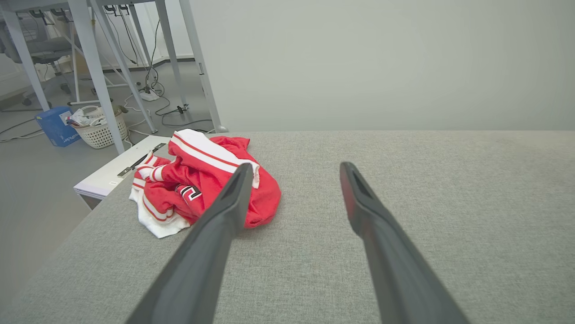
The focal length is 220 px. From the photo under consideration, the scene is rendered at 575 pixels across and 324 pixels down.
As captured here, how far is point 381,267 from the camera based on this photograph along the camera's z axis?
0.06 metres

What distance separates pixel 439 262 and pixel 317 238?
4.88 inches

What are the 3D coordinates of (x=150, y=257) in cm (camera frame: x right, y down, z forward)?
(-15.6, 11.8, 24.6)

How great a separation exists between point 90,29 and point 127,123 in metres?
0.76

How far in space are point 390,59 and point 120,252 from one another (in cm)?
65.9

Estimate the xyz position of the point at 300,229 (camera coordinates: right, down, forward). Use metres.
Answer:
(0.017, 0.088, 0.258)

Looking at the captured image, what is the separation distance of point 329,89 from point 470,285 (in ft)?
1.74

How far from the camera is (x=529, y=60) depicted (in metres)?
0.49

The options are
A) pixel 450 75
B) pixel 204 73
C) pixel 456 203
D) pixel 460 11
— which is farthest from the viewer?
pixel 204 73

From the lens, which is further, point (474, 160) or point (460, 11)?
point (460, 11)

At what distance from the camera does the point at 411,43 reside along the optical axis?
1.725ft

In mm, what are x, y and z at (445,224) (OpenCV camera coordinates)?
(184, 81, 247)

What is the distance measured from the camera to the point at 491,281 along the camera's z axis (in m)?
0.20

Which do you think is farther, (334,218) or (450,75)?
(450,75)

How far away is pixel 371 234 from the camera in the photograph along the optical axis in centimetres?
7.1

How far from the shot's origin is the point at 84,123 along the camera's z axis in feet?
3.65

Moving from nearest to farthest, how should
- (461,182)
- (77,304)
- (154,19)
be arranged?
(77,304) < (461,182) < (154,19)

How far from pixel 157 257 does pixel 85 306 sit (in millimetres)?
77

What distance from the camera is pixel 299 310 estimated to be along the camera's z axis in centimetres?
19.3

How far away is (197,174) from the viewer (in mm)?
279

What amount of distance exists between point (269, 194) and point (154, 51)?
3.07 m

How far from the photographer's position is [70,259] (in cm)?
25.7

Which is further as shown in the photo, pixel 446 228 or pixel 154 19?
pixel 154 19
